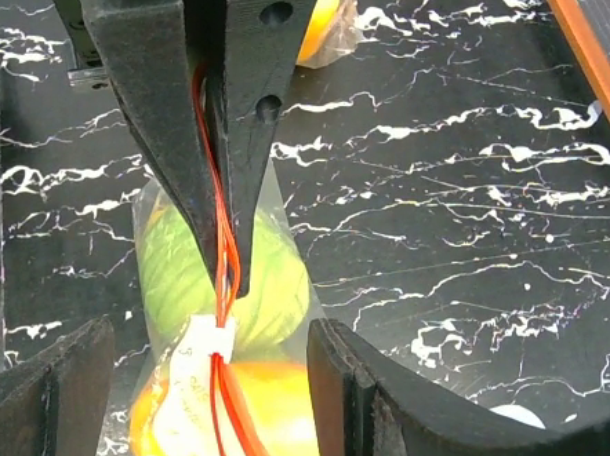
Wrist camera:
Q: how far are the fingertips from the light-green cabbage-like ball?
1: 2.5 in 2: 10.8 in 3: 5.2 in
Answer: 3
